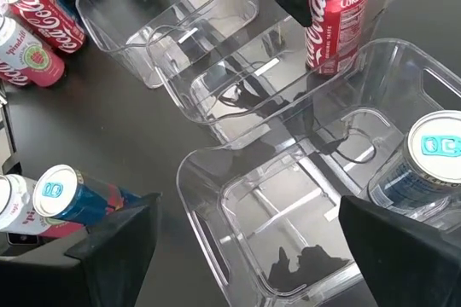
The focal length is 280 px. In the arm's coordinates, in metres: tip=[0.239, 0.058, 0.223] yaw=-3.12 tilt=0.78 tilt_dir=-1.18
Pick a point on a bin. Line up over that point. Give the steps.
Bin: at (293, 217)
Going straight down, the gripper lands at: (303, 240)
Error right in the picture: about -0.009 m
Error up in the picture: about 0.025 m
Picture right, in the arm's axes = (cos(yaw), sin(yaw)) = (cos(-3.12), sin(-3.12)) = (-1.000, -0.022)
Picture up, in the arm's axes = (-sin(yaw), cos(yaw)) = (0.022, -1.000)
Move = error right * picture right + error up * picture up = -0.009 * (-1.000, -0.022) + 0.025 * (0.022, -1.000) = (0.010, -0.025) m
Goal = tip + move = (0.239, 0.058) + (0.010, -0.025) = (0.249, 0.033) m
Distance to move = sqrt(0.010^2 + (-0.025)^2) = 0.027 m
Already lined up (within 0.02 m)? 0.027 >= 0.02, so no
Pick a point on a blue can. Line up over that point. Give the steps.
Blue can: at (438, 158)
Going straight down, the gripper lands at: (303, 240)
Error right in the picture: about 0.102 m
Error up in the picture: about 0.042 m
Picture right, in the arm's axes = (cos(yaw), sin(yaw)) = (cos(-3.12), sin(-3.12)) = (-1.000, -0.022)
Picture up, in the arm's axes = (-sin(yaw), cos(yaw)) = (0.022, -1.000)
Move = error right * picture right + error up * picture up = 0.102 * (-1.000, -0.022) + 0.042 * (0.022, -1.000) = (-0.101, -0.044) m
Goal = tip + move = (0.239, 0.058) + (-0.101, -0.044) = (0.138, 0.014) m
Distance to move = sqrt((-0.101)^2 + (-0.044)^2) = 0.110 m
Already lined up (within 0.02 m)? 0.110 >= 0.02, so no
